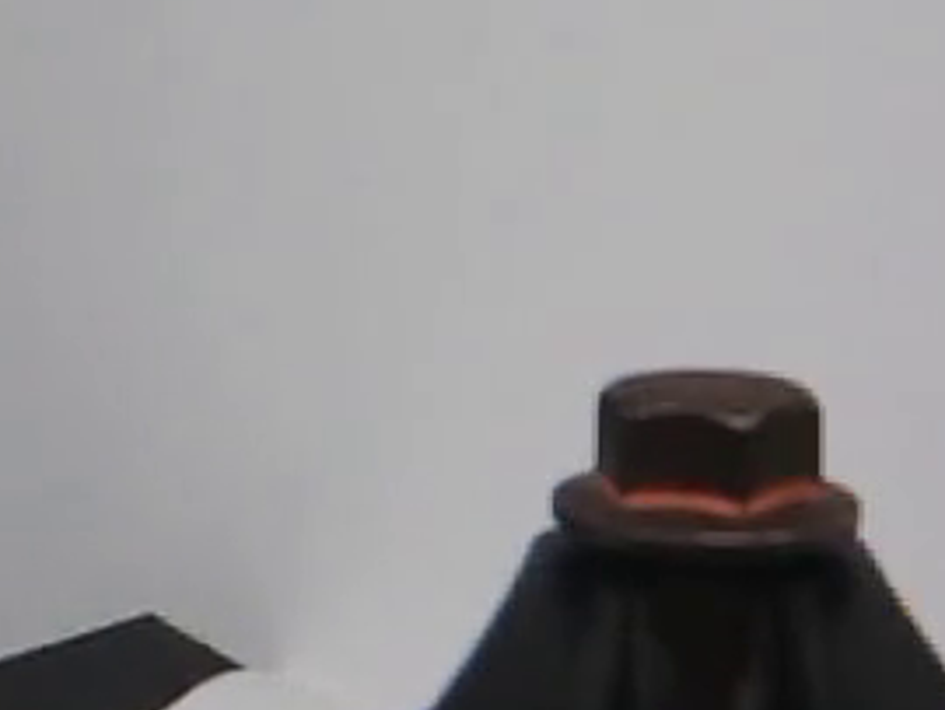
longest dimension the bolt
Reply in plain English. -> The estimated length of the bolt is 14 millimetres.
